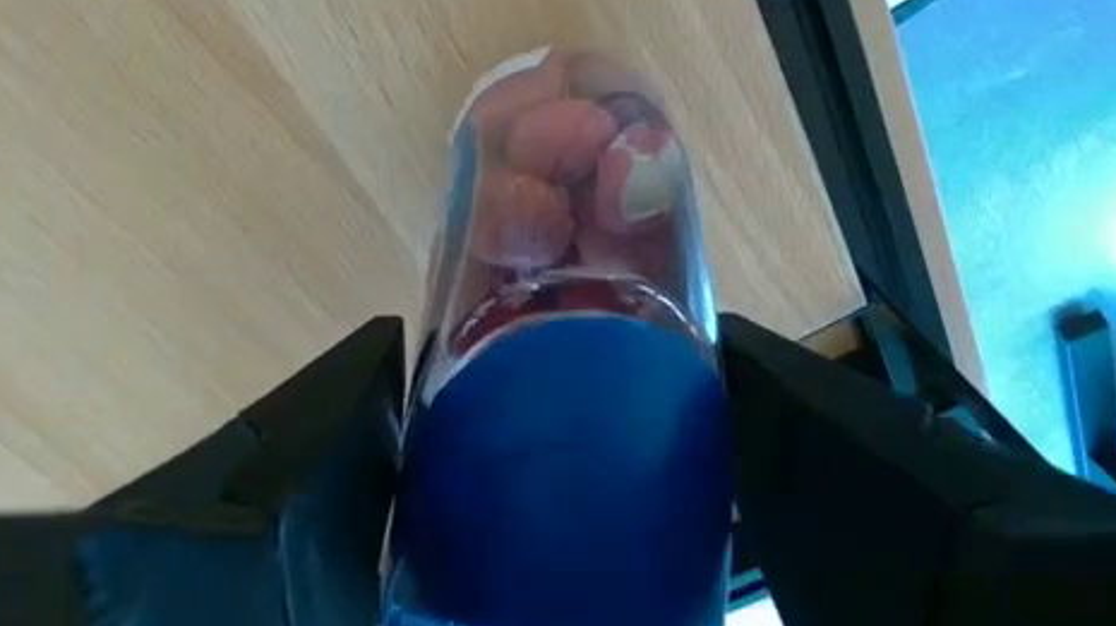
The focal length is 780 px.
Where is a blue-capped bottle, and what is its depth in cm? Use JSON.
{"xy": [565, 488], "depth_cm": 7.9}
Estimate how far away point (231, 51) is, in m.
0.14
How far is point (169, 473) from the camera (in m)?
0.07
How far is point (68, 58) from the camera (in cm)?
13.9
